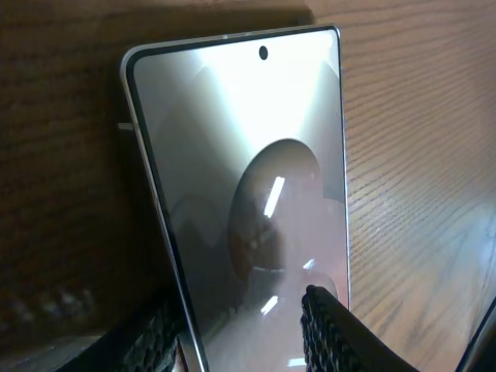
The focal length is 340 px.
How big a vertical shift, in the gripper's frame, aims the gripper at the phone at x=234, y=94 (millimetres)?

up by 55

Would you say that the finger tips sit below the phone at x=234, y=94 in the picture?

yes

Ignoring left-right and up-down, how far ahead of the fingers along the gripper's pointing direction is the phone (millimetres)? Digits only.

20

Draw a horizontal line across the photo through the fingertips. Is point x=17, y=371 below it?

yes

